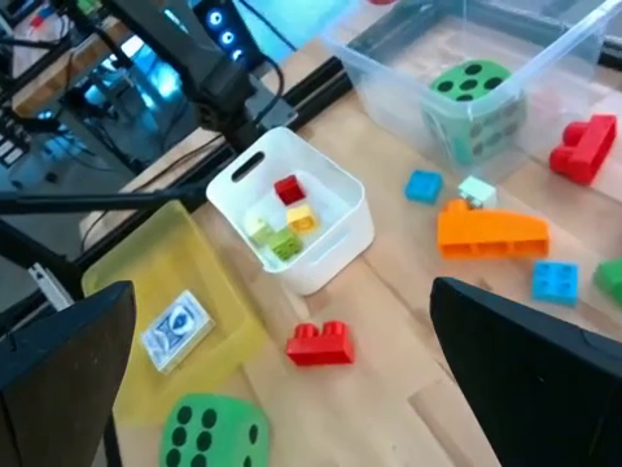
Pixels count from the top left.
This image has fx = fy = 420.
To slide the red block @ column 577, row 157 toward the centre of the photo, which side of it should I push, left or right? Right
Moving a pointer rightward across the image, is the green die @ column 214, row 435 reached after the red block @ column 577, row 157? No
